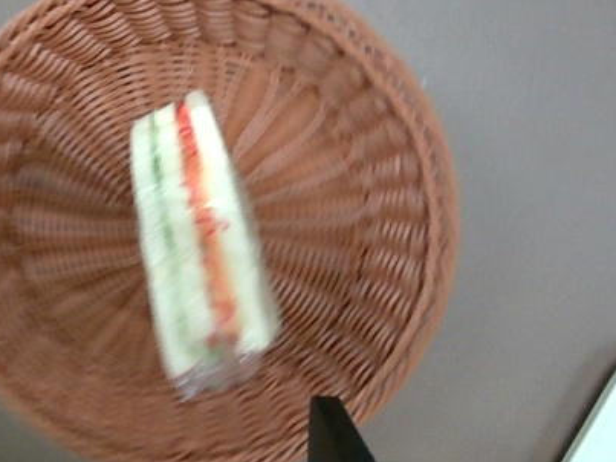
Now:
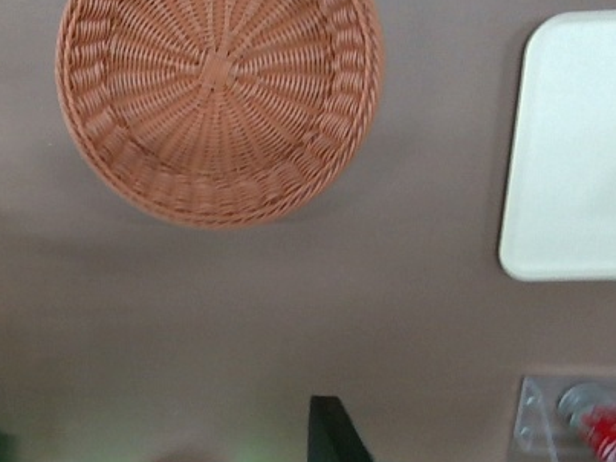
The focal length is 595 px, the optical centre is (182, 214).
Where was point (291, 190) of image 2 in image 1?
[223, 450]
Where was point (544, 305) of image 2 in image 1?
out of view
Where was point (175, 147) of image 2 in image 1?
[80, 307]
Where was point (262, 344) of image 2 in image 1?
out of view
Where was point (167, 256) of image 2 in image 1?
[7, 446]
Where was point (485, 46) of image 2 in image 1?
[562, 346]
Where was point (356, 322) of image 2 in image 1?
out of view
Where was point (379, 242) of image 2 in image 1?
out of view
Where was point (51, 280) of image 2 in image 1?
out of view
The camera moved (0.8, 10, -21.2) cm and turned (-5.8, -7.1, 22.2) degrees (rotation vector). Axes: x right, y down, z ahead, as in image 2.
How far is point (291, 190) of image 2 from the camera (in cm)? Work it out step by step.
Match in image 1: (223, 450)
Lens distortion: small
Corrected for the turn = (223, 450) rotated by (5.8, 7.1, -22.2) degrees = (369, 343)
Disparity in y = 343 - 190 = 153 px
Pixels from centre = 343 - 214 = 129 px
Depth = (focal length · move down - pixels from centre · move ahead) / disparity = (595 · 10 - 129 · (-21.2)) / 153 = (5950 - (-2734.8)) / 153 = 8684.8 / 153 = 56.8 cm
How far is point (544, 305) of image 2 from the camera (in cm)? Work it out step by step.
Match in image 1: out of view, so can't triangulate
Depth by eye ≈ 63.6 cm
